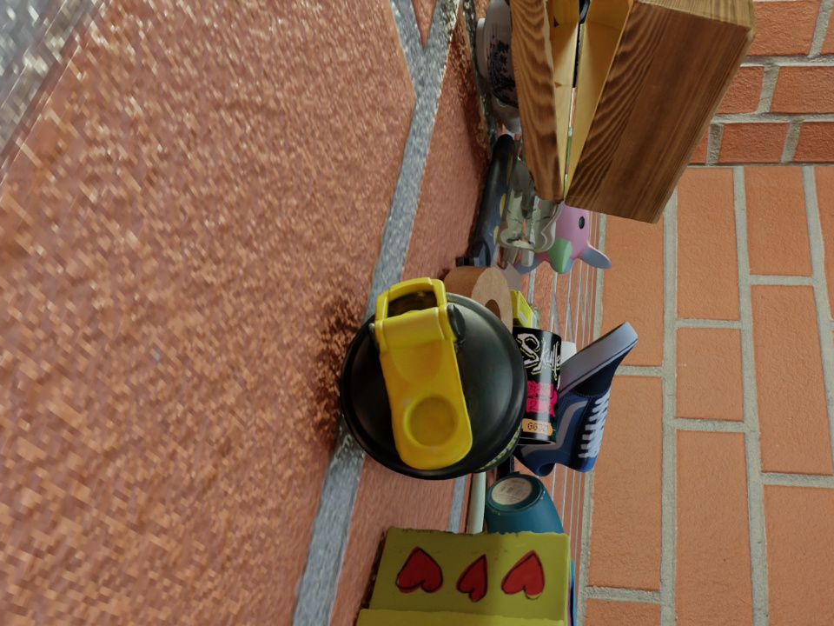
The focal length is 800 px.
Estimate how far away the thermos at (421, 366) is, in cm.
47.5
